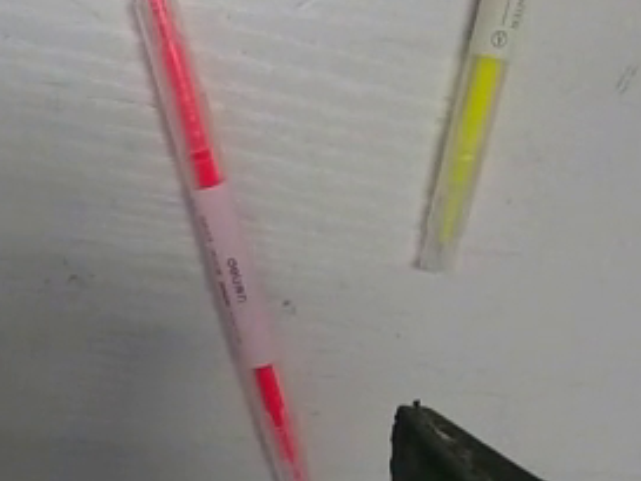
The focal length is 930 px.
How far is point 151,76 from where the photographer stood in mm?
210

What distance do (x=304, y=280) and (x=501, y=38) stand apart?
0.073 m

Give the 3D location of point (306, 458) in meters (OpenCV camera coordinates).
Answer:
(-0.004, 0.059, 0.249)

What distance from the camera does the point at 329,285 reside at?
0.238 m

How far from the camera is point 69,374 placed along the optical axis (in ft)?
0.745

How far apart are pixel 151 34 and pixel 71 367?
8.4 cm

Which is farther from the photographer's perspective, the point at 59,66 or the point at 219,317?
the point at 219,317

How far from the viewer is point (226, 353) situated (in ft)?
0.773

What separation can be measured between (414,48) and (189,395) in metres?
0.102

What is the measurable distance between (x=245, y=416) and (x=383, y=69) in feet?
0.311

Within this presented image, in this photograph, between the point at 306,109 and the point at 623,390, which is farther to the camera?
the point at 623,390

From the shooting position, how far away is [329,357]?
244mm

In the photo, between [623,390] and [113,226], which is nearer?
[113,226]

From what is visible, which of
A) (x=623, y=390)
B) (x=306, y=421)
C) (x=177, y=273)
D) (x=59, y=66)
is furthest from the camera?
(x=623, y=390)

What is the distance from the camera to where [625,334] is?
0.868 ft

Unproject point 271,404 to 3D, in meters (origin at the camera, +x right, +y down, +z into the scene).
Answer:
(-0.013, 0.043, 0.238)

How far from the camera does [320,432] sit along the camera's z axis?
0.251m

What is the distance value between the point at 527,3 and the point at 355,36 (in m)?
0.041

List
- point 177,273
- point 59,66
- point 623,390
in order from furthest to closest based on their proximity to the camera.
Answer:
point 623,390 → point 177,273 → point 59,66

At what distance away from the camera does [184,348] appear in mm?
232

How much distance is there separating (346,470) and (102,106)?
12.0 cm

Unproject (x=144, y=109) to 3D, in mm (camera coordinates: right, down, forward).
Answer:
(-41, -30, 212)

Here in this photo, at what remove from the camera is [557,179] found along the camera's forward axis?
24.5cm
